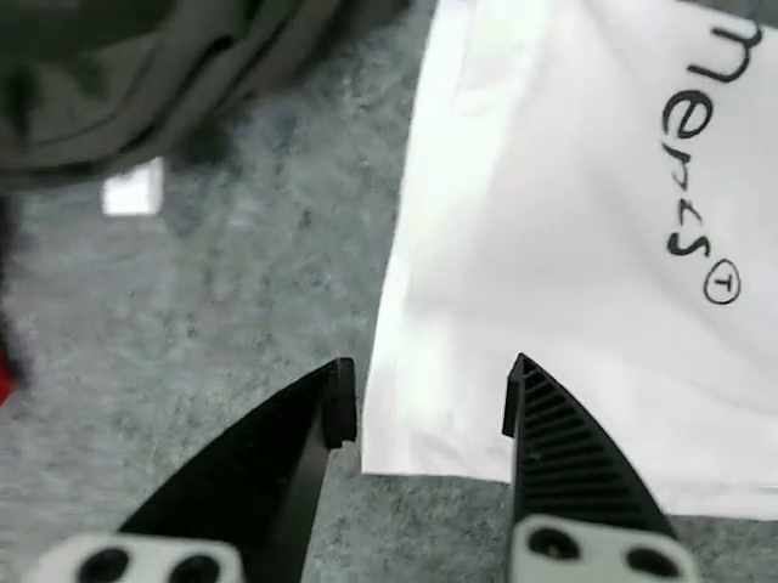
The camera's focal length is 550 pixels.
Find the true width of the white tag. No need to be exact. Around 1 centimetre across.
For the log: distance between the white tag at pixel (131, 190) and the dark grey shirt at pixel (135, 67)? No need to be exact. Close to 3 centimetres.
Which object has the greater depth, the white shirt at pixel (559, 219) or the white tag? That's the white shirt.
